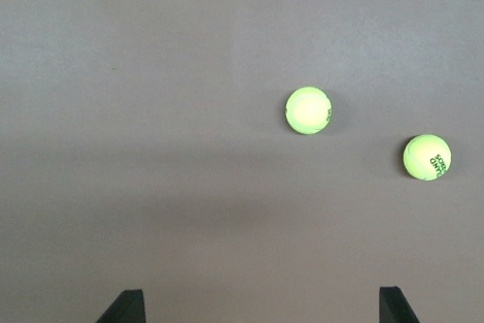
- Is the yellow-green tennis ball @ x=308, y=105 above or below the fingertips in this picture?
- above
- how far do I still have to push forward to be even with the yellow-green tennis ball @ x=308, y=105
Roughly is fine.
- around 41 centimetres
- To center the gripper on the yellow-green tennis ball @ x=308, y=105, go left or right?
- right
